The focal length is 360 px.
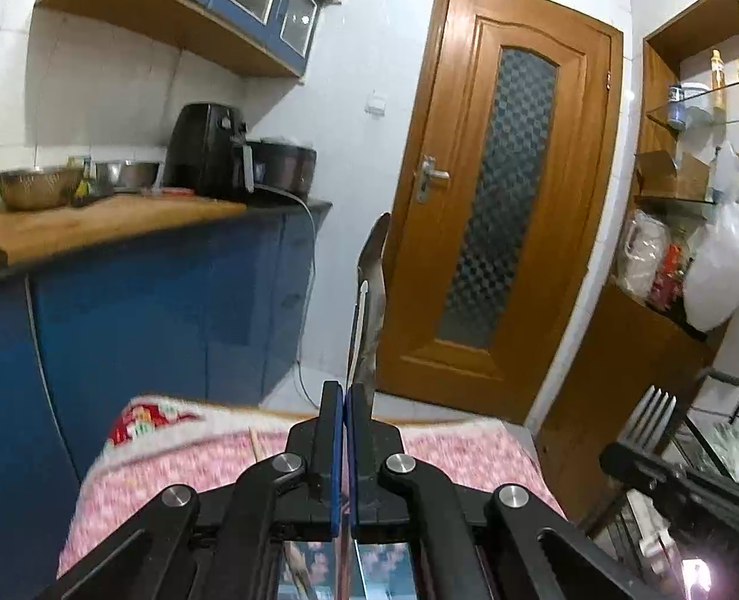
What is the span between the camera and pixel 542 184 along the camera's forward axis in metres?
1.28

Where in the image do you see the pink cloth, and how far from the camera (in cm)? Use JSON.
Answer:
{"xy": [468, 456], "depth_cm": 47.1}

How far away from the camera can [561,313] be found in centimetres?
140.5

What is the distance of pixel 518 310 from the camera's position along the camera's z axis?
143.8cm

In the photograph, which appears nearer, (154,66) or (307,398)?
(154,66)

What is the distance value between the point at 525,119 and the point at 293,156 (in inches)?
36.37

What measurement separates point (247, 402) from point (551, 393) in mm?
1295

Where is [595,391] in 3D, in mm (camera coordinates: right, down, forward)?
(827, 330, 1094)

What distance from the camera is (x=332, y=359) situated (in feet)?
5.52

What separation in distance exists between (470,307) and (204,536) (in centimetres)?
149.1

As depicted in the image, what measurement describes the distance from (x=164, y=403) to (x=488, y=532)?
18.31 inches

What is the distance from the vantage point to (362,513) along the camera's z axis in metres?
0.07

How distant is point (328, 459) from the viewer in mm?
80

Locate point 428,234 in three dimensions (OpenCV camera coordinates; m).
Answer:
(0.233, -0.257, 1.396)

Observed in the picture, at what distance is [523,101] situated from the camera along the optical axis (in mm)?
1190

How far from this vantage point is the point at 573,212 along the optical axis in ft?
4.21

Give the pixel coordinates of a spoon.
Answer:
(373, 286)

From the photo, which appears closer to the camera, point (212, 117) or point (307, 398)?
point (212, 117)

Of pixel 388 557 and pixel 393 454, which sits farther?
pixel 388 557
